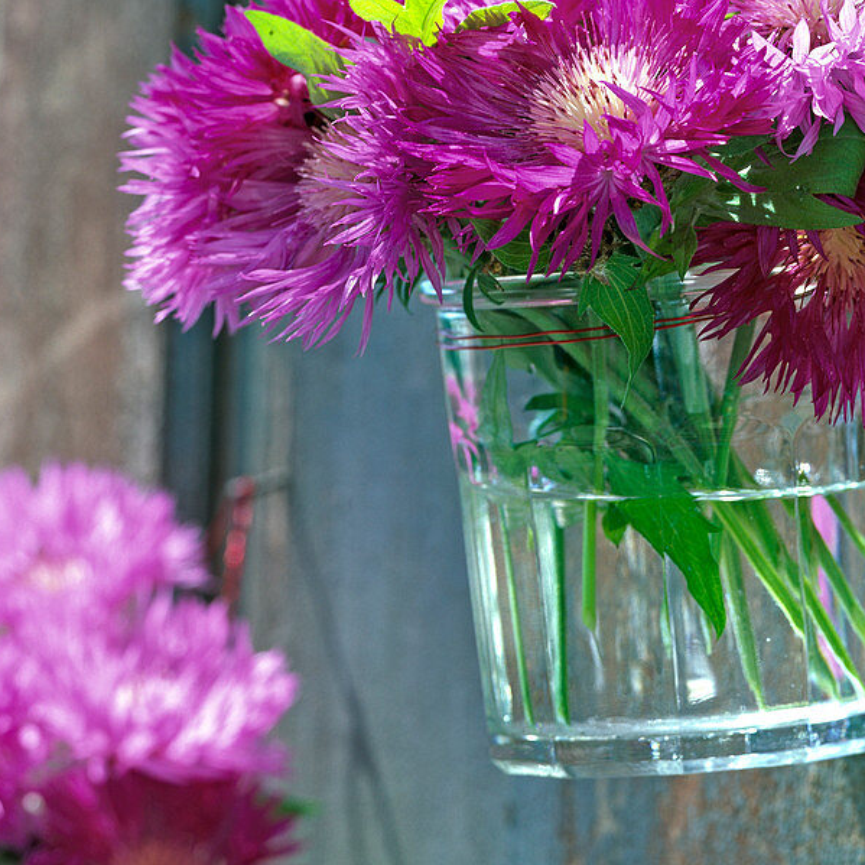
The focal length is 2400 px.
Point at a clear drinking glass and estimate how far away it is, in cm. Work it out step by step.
Position in the image: (662, 545)
Opposite edges: (457, 288), (829, 754)
Size in pixels = sqrt((829 - 457)^2 + (754 - 288)^2) = 596 px
Actual size: about 10.6 cm
Depth = focal length * actual size / size in pixels = 2400 * 10.6 / 596 = 42.7 cm
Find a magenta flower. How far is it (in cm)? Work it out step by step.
Position in the image: (561, 113)
Opposite edges: (344, 185), (757, 55)
Size in pixels = sqrt((757 - 344)^2 + (185 - 55)^2) = 433 px
Actual size: about 7.0 cm
Depth = focal length * actual size / size in pixels = 2400 * 7.0 / 433 = 38.8 cm
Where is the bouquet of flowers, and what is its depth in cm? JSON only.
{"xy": [627, 213], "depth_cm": 37.8}
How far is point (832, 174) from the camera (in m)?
0.389
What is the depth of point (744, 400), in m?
0.422
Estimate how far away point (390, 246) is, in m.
0.399
